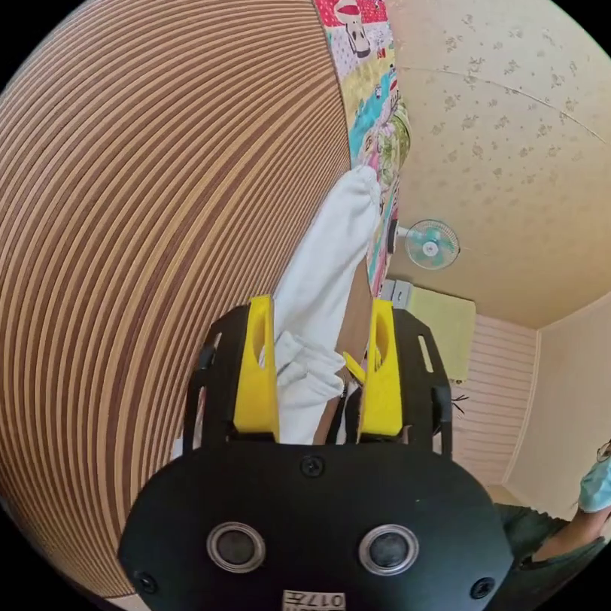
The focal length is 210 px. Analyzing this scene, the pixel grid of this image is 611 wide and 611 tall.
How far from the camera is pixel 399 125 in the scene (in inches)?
22.88

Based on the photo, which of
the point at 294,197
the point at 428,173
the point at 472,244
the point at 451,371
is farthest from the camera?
the point at 451,371

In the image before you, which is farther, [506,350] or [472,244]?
[506,350]

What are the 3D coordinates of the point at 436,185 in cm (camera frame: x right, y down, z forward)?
(74.3, -69.4, 95.6)

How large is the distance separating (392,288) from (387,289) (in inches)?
2.03

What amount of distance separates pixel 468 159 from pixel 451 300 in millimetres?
1733

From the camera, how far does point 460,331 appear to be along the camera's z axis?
77.39 inches

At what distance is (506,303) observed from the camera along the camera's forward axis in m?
1.686

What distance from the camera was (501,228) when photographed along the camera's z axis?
958 mm

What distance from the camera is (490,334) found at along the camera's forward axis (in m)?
2.044

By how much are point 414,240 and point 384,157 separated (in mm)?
722

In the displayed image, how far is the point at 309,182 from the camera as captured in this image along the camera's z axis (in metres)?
0.252

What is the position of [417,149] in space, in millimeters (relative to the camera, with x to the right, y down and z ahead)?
(554, -791, 796)

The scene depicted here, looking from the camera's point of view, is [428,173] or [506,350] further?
[506,350]

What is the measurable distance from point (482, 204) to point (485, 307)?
166.2 centimetres

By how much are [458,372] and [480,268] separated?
116.2 centimetres

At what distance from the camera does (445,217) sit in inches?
45.49

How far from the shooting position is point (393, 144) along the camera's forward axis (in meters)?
0.582

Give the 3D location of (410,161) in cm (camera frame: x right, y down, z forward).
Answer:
(55.0, -77.4, 88.7)

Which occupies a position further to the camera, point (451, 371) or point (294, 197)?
point (451, 371)

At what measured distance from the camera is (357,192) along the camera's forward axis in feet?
1.025

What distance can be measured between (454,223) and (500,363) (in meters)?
2.105

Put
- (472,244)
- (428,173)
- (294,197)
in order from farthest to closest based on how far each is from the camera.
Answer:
1. (472,244)
2. (428,173)
3. (294,197)
